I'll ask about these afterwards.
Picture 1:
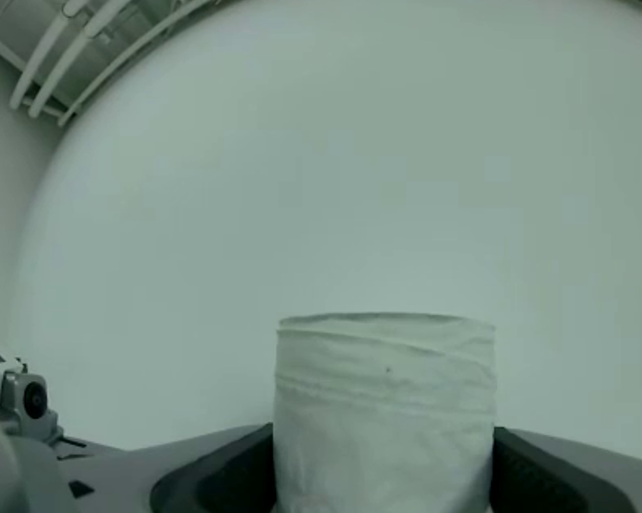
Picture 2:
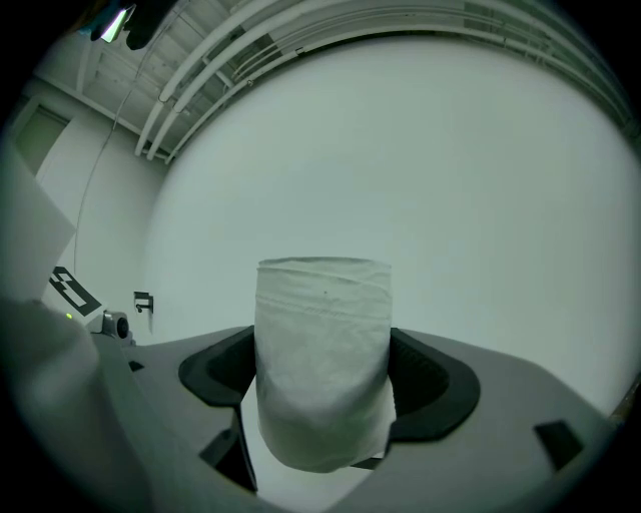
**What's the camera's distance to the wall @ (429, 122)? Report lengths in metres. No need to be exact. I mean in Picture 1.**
About 0.25 meters

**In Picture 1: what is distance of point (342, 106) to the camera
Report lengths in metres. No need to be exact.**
About 0.30 meters

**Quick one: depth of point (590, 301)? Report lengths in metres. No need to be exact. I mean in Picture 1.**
About 0.13 meters

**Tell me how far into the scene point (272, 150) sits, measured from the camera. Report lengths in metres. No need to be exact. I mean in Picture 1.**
About 0.31 meters

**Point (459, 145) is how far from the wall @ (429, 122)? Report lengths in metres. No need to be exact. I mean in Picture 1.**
About 0.05 meters

